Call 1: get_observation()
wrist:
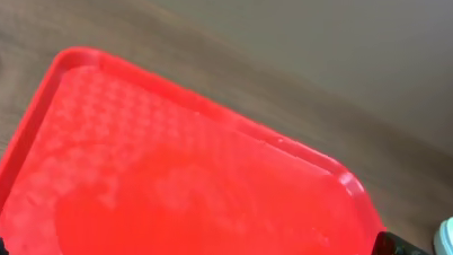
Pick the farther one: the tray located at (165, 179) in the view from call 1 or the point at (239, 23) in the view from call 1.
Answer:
The point at (239, 23) in the view from call 1.
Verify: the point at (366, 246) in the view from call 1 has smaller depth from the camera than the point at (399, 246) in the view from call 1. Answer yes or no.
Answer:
No.
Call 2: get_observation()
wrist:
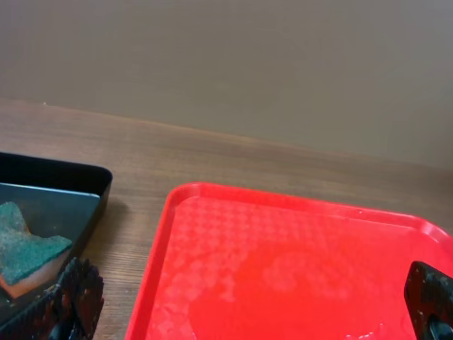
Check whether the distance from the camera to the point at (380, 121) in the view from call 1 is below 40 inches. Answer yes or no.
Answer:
Yes.
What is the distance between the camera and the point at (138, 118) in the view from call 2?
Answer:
23.8 inches.
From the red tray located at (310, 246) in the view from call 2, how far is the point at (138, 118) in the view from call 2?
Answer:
16.0 inches.
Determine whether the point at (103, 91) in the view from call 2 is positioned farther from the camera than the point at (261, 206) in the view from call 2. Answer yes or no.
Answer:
Yes.
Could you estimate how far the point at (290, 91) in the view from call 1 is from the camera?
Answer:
24.5 inches.
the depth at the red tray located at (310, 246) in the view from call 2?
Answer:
14.5 inches.
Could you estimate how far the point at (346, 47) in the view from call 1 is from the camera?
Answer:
26.6 inches.
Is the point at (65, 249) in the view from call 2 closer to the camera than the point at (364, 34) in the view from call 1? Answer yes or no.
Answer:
Yes.
